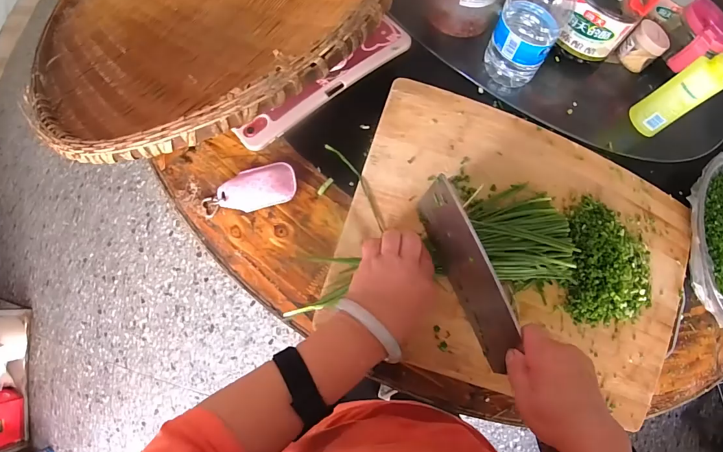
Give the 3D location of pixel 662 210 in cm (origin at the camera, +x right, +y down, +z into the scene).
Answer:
(39.3, -4.2, 41.5)

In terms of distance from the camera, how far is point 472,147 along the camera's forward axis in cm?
43.3

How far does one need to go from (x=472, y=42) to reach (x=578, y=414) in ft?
1.479

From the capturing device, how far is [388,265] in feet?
1.132

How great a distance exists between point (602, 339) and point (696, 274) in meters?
0.179

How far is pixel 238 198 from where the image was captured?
44.3cm

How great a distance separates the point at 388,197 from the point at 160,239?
3.753 ft

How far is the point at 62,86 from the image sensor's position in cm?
45.2

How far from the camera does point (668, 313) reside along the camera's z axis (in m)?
0.396

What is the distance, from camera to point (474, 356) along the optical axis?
398mm

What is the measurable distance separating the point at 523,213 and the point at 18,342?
1.817 metres

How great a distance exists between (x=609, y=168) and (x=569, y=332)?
0.203 metres

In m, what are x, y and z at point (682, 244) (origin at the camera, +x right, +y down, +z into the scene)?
(0.434, -0.002, 0.411)

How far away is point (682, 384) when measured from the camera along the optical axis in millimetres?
402

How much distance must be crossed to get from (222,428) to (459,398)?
271 mm

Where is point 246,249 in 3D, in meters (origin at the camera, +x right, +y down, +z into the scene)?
(-0.133, 0.025, 0.449)

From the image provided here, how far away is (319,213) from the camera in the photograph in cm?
45.4

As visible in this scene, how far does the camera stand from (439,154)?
433mm
